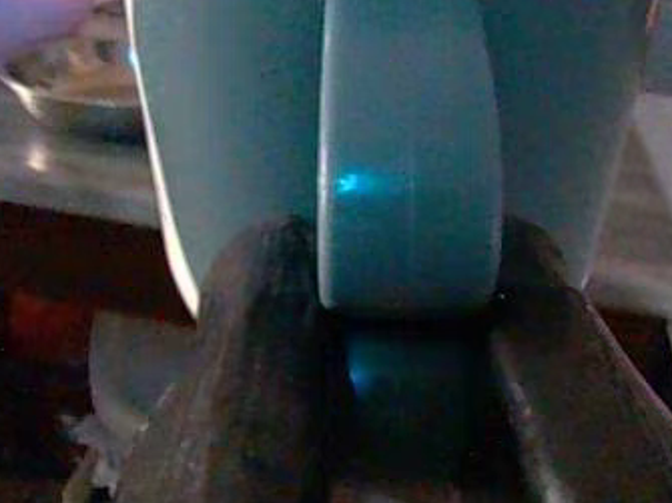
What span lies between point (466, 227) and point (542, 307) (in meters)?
0.011

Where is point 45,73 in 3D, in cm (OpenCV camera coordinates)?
(-18.9, -11.6, 51.9)

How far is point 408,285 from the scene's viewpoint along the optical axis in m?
0.071

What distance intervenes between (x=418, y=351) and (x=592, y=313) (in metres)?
0.016

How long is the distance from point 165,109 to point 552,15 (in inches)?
2.15

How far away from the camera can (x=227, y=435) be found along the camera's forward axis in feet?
0.203

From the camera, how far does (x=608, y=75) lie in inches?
4.35

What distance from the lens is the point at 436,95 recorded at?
73mm

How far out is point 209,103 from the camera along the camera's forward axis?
4.17 inches

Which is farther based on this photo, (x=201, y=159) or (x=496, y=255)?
(x=201, y=159)

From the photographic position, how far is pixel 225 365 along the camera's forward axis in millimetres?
67

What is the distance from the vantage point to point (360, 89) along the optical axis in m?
0.074

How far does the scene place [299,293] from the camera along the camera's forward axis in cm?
7.6

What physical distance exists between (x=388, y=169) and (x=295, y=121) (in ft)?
0.105

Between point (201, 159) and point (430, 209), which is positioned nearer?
point (430, 209)

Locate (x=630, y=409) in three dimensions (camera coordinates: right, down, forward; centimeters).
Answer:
(2.3, 1.2, 6.4)

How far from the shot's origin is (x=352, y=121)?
0.071m

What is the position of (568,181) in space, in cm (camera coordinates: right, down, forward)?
(3.3, -1.0, 11.7)

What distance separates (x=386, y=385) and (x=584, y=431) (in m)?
0.020

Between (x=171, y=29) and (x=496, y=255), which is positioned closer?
(x=496, y=255)
